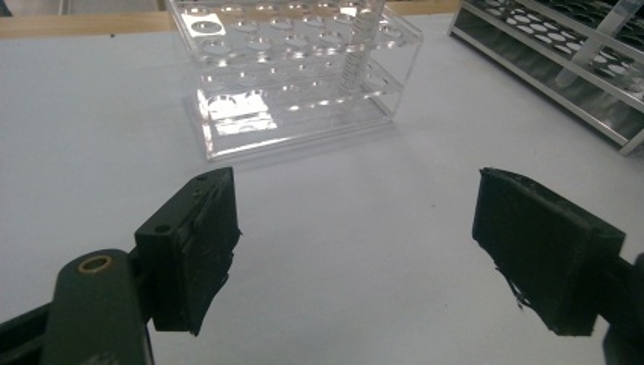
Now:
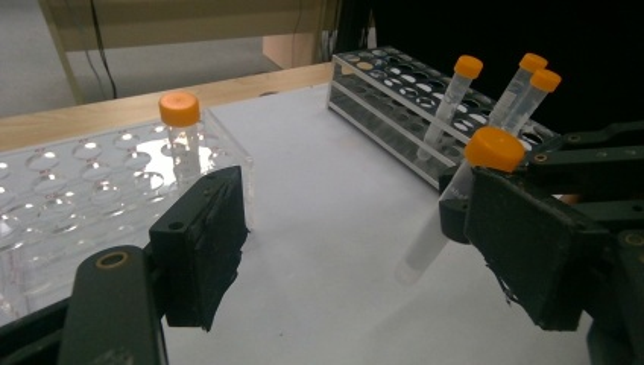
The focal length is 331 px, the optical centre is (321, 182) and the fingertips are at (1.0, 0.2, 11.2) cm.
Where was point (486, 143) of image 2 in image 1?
out of view
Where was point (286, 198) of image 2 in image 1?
[421, 101]
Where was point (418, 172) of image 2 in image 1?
[553, 96]
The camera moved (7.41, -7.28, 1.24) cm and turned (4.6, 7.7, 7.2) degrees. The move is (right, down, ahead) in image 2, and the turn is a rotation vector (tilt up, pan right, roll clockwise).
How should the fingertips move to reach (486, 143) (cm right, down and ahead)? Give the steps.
In image 1: out of view, so can't triangulate
Depth by eye: about 13.1 cm
Right of the camera = (x - centre x) * depth / focal length = (486 - 321) * 13.1 / 331 = 6.5 cm
Down from the camera = (y - centre y) * depth / focal length = (143 - 182) * 13.1 / 331 = -1.5 cm
From the fingertips = (right, down, depth) - fingertips = (6.5, -1.5, 13.1) - (1.0, 0.2, 11.2) = (5.5, -1.7, 1.9) cm
Would closing now pinch that exact spot? no
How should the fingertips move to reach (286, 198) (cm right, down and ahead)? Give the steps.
In image 1: (421, 101)
Lens distortion: small
Without the rotation = (421, 101) rotated by (-4.6, -7.7, -7.2) degrees = (364, 122)
Disparity in x = 364 - 286 = 78 px
Pixels from centre = 364 - 321 = 43 px
Depth = (focal length * move right - pixels from centre * move ahead) / disparity = (331 * 7.41 - 43 * 1.24) / 78 = (2452.71 - 53.32) / 78 = 2399.39 / 78 = 30.8 cm
Right of the camera = (x - centre x) * depth / focal length = (286 - 321) * 30.8 / 331 = -3.3 cm
Down from the camera = (y - centre y) * depth / focal length = (198 - 182) * 30.8 / 331 = 1.5 cm
From the fingertips = (right, down, depth) - fingertips = (-3.3, 1.5, 30.8) - (1.0, 0.2, 11.2) = (-4.3, 1.3, 19.6) cm
Would closing now pinch that exact spot? no
